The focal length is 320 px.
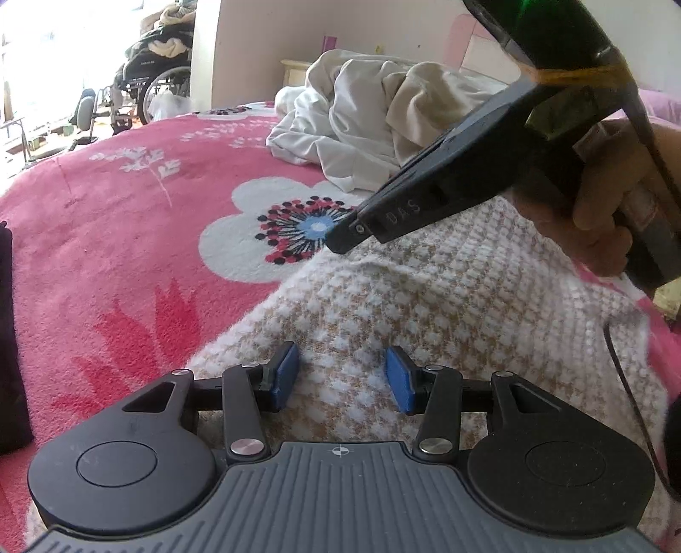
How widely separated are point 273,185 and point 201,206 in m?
0.094

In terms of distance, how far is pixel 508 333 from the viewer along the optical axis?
180mm

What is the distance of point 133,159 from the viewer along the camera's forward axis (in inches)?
14.33

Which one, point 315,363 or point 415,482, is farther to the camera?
point 315,363

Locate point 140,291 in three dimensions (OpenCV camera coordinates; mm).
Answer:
(-155, 7, 212)

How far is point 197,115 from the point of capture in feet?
1.750

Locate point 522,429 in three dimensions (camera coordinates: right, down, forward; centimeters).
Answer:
(4.4, 3.6, 6.3)

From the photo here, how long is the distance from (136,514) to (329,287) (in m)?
0.148

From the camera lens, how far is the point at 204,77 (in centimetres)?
127.7

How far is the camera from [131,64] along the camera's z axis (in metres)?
1.172

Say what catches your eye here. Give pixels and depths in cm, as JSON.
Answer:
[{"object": "wheelchair", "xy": [158, 72], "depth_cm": 129.1}, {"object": "pink flowered blanket", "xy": [128, 238], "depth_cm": 25.2}]

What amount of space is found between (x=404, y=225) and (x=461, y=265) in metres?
0.097

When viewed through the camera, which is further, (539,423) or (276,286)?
(276,286)

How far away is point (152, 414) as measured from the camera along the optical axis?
6.7 cm

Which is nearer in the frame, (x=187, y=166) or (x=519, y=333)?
(x=519, y=333)

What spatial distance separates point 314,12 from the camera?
1.272m

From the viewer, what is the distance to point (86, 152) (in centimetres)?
36.4

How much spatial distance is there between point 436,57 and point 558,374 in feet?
5.282
